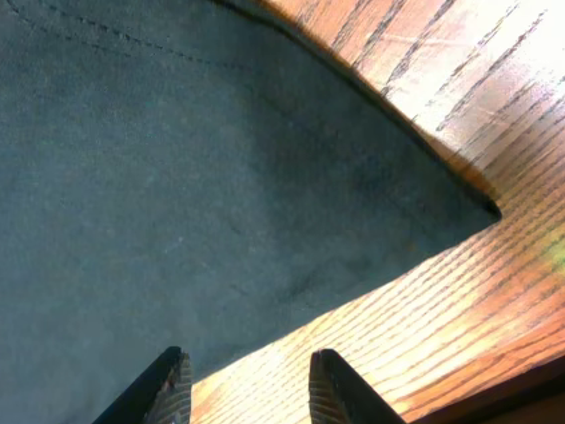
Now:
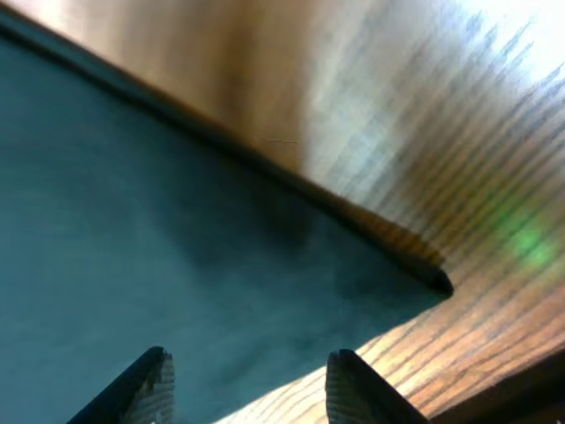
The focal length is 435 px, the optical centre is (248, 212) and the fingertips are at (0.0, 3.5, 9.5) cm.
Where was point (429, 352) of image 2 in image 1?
[476, 333]
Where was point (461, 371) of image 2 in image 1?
[499, 355]
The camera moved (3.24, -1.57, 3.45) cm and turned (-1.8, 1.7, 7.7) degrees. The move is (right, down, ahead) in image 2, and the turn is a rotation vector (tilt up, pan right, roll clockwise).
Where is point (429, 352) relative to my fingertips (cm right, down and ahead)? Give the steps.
In image 1: (476, 333)
Lens distortion: small
Without the rotation = (476, 333) rotated by (1.8, -1.7, -7.7) degrees = (471, 287)
Parallax in y = 287 - 352 = -65 px
Pixels from centre = 287 - 212 = 75 px
Depth = (focal length * move down - pixels from centre * move ahead) / parallax = (435 * (-1.57) - 75 * 3.45) / (-65) = (-682.95 - 258.75) / (-65) = -941.7 / (-65) = 14.5 cm
Right of the camera = (x - centre x) * depth / focal length = (429 - 248) * 14.5 / 435 = 6.0 cm
Down from the camera = (y - centre y) * depth / focal length = (352 - 212) * 14.5 / 435 = 4.7 cm
From the fingertips = (right, down, depth) - fingertips = (6.0, 4.7, 14.5) - (0.0, 3.5, 9.5) = (6.0, 1.2, 5.0) cm
Is that point where the fingertips would close? no
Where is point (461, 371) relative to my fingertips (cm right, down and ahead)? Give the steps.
In image 1: (499, 355)
Lens distortion: small
Without the rotation = (499, 355) rotated by (1.8, -1.7, -7.7) degrees = (496, 305)
Parallax in y = 305 - 371 = -66 px
Pixels from centre = 305 - 212 = 93 px
Depth = (focal length * move down - pixels from centre * move ahead) / parallax = (435 * (-1.57) - 93 * 3.45) / (-66) = (-682.95 - 320.85) / (-66) = -1003.8 / (-66) = 15.2 cm
Right of the camera = (x - centre x) * depth / focal length = (461 - 248) * 15.2 / 435 = 7.4 cm
Down from the camera = (y - centre y) * depth / focal length = (371 - 212) * 15.2 / 435 = 5.6 cm
From the fingertips = (right, down, depth) - fingertips = (7.4, 5.6, 15.2) - (0.0, 3.5, 9.5) = (7.4, 2.1, 5.7) cm
Is that point where the fingertips would close? no
